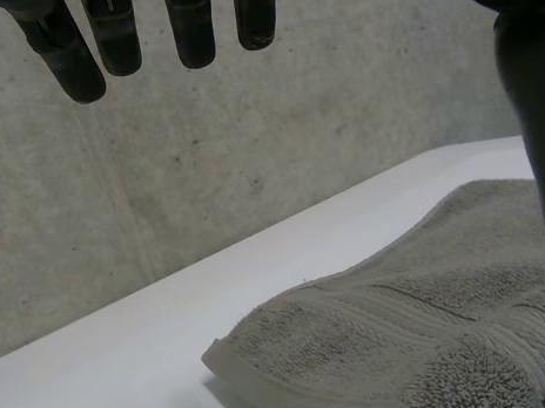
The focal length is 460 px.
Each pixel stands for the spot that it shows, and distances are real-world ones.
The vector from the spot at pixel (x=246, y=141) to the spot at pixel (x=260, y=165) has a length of 0.046m.
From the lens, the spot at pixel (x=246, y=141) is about 0.737m away.
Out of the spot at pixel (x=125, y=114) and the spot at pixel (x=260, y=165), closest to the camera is the spot at pixel (x=125, y=114).
